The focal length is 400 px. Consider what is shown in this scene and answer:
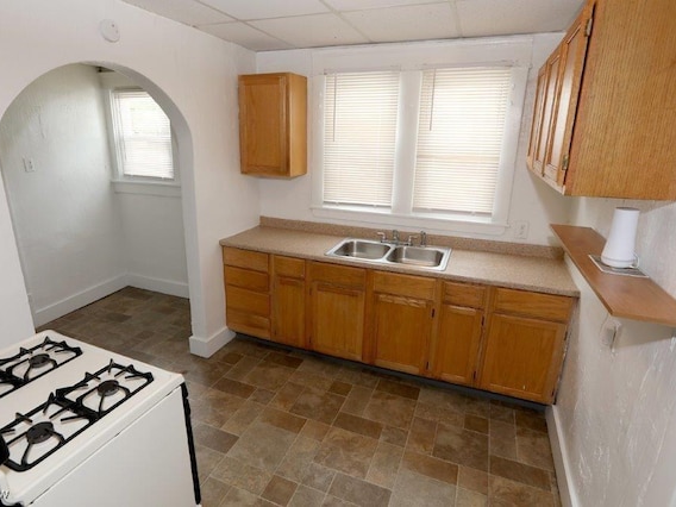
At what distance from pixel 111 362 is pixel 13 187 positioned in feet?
8.77

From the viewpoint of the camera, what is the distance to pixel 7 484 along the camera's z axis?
3.10 feet

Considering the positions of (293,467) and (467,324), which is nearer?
(293,467)

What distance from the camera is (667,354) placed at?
1.22 metres

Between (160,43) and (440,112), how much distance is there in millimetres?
1917

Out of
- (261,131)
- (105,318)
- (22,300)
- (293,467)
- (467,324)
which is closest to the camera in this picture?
(22,300)

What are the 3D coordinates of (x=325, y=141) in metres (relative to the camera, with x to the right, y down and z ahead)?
(-0.11, -0.93, 3.32)

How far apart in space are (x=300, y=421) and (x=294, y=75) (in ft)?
8.04

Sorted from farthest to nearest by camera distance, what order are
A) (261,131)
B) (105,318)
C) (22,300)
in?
(105,318), (261,131), (22,300)

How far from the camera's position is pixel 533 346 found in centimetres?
250

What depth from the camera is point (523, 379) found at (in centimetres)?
257

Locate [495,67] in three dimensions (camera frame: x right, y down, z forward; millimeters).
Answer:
(1046, -1240, 2724)

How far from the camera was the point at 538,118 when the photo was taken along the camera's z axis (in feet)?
7.64

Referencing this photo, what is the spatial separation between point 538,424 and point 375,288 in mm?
1314

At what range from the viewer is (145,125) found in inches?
152

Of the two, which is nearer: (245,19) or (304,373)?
(245,19)

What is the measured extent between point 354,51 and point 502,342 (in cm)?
231

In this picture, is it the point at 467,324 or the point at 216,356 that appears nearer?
the point at 467,324

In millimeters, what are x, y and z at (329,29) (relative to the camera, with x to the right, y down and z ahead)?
(-60, -1435, 2578)

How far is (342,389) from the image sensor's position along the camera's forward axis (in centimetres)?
283

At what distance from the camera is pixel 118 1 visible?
2107mm

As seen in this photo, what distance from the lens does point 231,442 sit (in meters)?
2.31

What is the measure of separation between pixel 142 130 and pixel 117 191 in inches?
28.4
